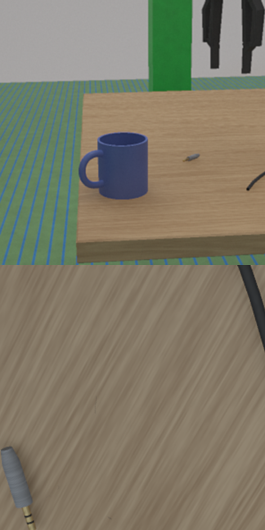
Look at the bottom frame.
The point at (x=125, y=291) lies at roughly 30.2 centimetres from the camera.
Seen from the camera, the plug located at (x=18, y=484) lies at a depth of 31.8 centimetres.
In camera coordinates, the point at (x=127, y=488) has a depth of 32.5 centimetres.
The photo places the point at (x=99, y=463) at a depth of 32.2 centimetres.
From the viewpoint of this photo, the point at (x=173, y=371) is 31.0 centimetres away.
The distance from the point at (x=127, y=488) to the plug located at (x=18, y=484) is 5.1 centimetres.
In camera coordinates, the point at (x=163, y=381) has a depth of 31.1 centimetres.
